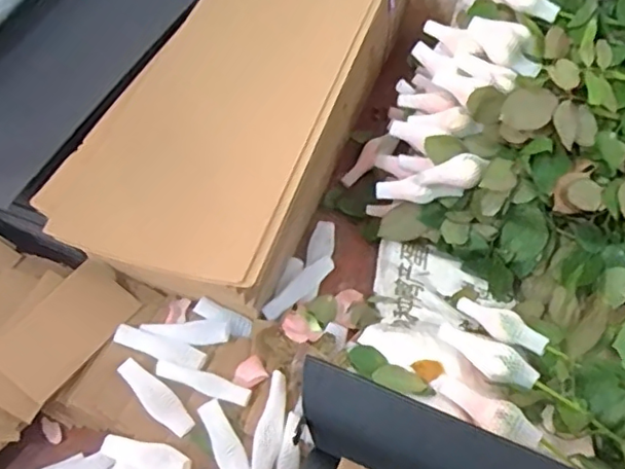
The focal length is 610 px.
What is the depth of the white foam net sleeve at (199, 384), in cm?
60.1
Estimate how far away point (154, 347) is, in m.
0.618
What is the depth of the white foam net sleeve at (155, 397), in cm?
59.4
